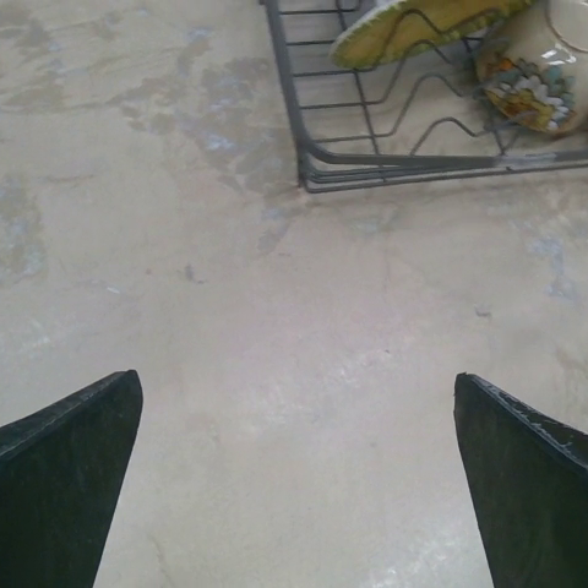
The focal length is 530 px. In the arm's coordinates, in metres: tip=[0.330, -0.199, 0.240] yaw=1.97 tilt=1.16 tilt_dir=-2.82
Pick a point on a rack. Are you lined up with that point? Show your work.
Rack: pixel (396, 123)
Going straight down, the gripper lands at: (250, 434)
Offset right in the picture: about 0.110 m
Offset up in the picture: about 0.254 m
Picture right, in the arm's axes = (cos(yaw), sin(yaw)) = (cos(1.97), sin(1.97)) = (-0.389, 0.921)
Picture up, in the arm's axes = (-sin(yaw), cos(yaw)) = (-0.921, -0.389)
Move = offset right * picture right + offset up * picture up = 0.110 * (-0.389, 0.921) + 0.254 * (-0.921, -0.389) = (-0.277, 0.003) m
New position = tip + move = (0.330, -0.199) + (-0.277, 0.003) = (0.053, -0.196) m
Length of the move = sqrt((-0.277)^2 + 0.003^2) = 0.277 m
Lined up (within 0.02 m)? 0.277 >= 0.02, so no
